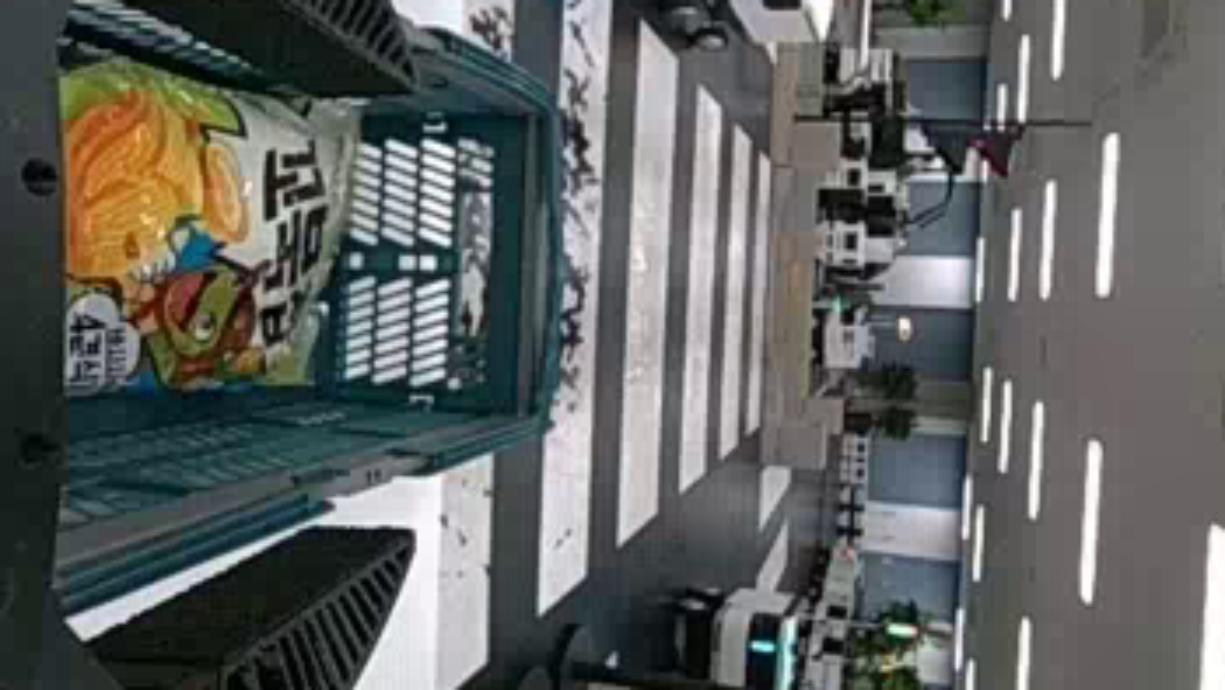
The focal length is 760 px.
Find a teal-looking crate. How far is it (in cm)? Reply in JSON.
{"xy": [449, 369], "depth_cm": 48.2}
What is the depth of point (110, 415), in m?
0.36
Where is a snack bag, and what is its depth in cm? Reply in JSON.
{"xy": [208, 173], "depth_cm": 33.5}
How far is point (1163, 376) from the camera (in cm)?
452.0
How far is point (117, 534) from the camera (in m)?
0.22
